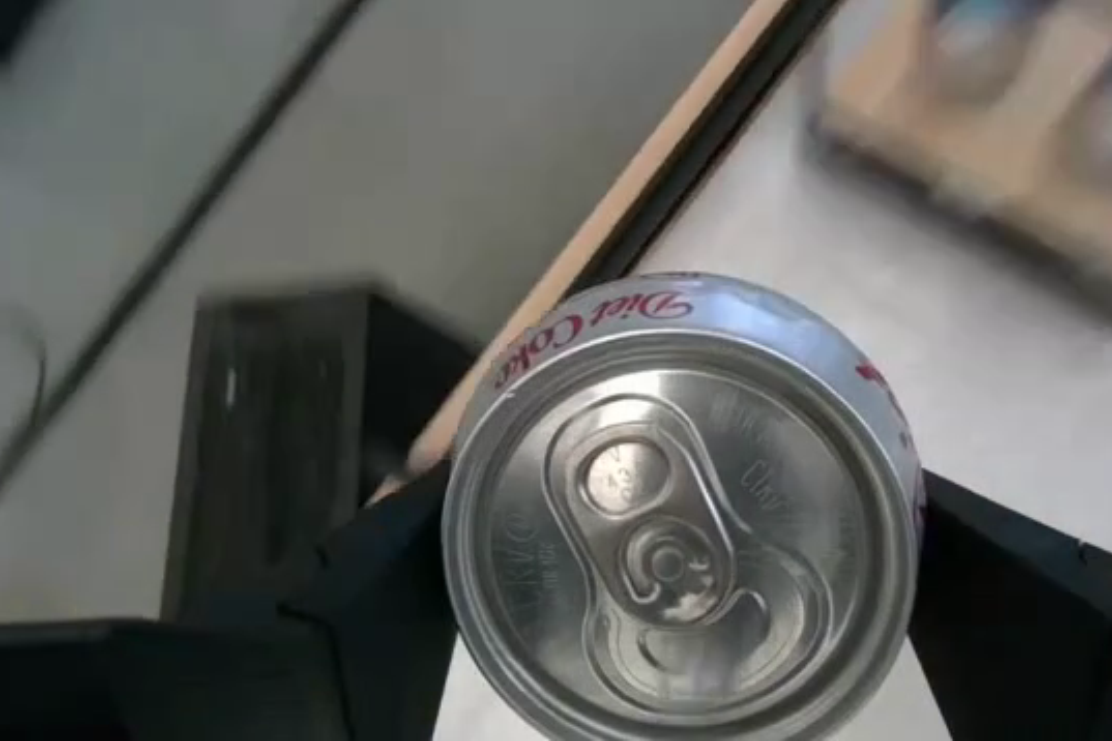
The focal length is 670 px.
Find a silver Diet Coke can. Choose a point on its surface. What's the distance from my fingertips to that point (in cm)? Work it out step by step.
Where the fingertips would meet: pixel (675, 491), depth ≈ 11.0 cm
Silver Diet Coke can: pixel (682, 512), depth ≈ 8.6 cm
Ahead = object depth − fingertip depth = 8.6 − 11.0 = -2.4 cm
Right of the fingertips ≈ -0.1 cm
Down from the fingertips ≈ -0.1 cm
Total distance = √(ahead² + right² + down²) = √((-2.4)² + (-0.1)² + (-0.1)²) = 2.4 cm
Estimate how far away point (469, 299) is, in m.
1.313
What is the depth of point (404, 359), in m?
0.733
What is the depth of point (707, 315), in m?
0.087
